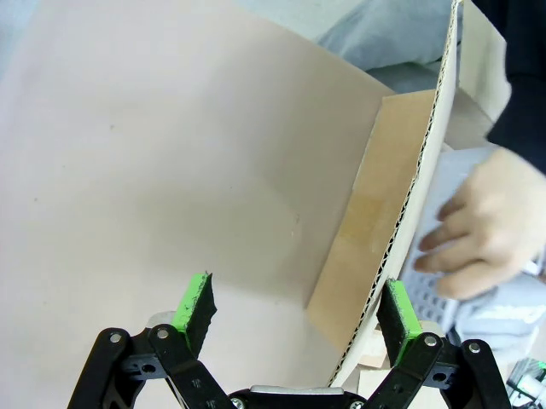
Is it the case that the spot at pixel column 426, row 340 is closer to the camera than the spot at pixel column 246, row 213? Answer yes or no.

Yes.

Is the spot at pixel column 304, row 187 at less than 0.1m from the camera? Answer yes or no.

No.

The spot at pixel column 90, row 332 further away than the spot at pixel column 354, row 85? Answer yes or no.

No.

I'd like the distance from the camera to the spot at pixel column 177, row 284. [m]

0.276

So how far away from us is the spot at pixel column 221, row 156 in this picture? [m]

0.270

